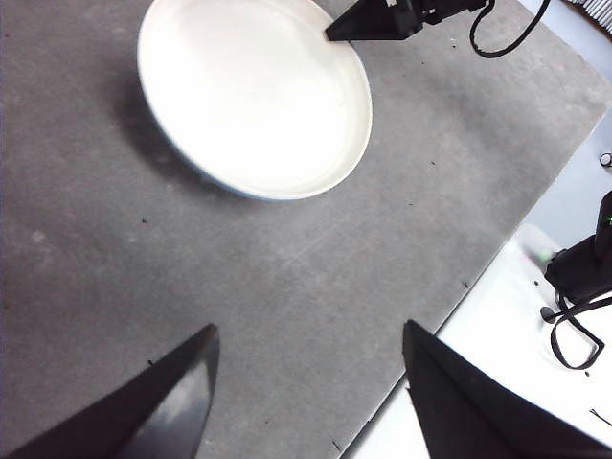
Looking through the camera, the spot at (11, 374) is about 0.299 meters away.
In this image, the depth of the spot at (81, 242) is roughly 0.355 meters.
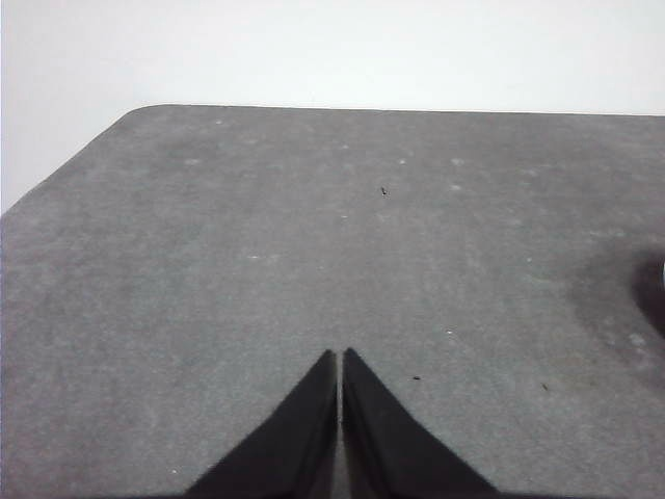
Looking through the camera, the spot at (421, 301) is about 0.327 meters away.
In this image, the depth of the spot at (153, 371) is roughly 0.269 meters.
